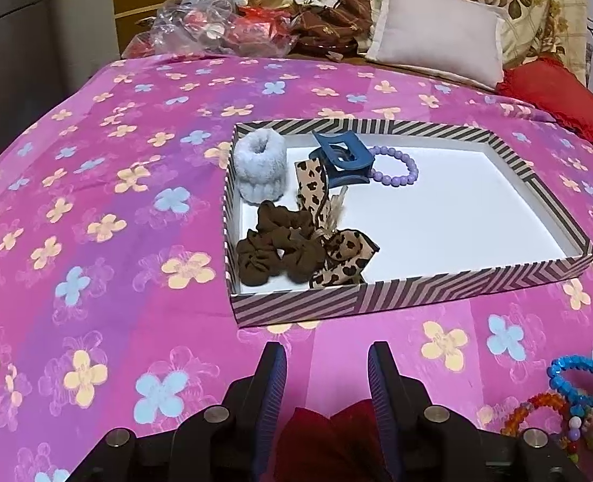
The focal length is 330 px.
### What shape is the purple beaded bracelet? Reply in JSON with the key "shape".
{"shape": "ring"}

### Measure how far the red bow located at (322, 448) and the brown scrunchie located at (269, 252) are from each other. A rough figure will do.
About 13 cm

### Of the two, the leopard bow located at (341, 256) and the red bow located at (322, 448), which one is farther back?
The leopard bow

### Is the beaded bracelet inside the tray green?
No, it's purple.

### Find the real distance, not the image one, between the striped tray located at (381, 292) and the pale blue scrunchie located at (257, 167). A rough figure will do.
About 14 cm

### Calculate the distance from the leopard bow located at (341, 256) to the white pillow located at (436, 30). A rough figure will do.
About 89 cm

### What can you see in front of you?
A striped-edged white tray holding hair accessories and a beaded bracelet sits on a pink and purple floral sheet, with more beaded bracelets and a dark red item near your gripper and cushions in the background.

